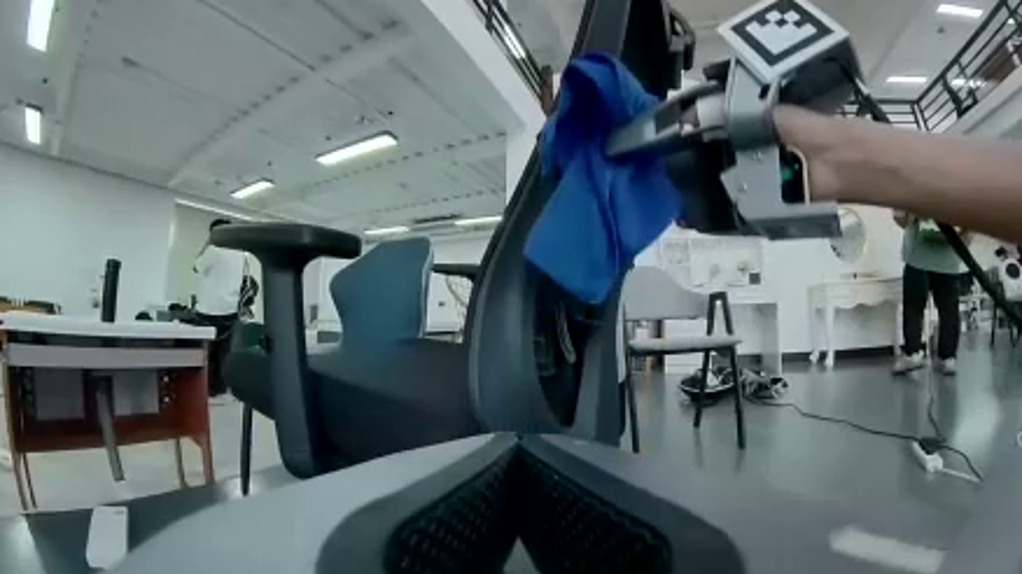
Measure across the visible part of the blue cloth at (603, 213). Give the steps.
Real size ≈ 20.2 cm
Edge pixels: (593, 309), (621, 63)
Size in the image = sqrt((621 - 593)^2 + (309 - 63)^2) = 248 px
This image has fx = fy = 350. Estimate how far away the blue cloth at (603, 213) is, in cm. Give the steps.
Distance from the camera = focal length * real size / size in the image = 350 * 20.2 / 248 = 28.5 cm
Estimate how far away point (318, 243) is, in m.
0.318
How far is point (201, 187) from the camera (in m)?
4.732
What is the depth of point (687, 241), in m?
3.317
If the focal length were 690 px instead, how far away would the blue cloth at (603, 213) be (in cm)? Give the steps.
Distance from the camera = focal length * real size / size in the image = 690 * 20.2 / 248 = 56.2 cm
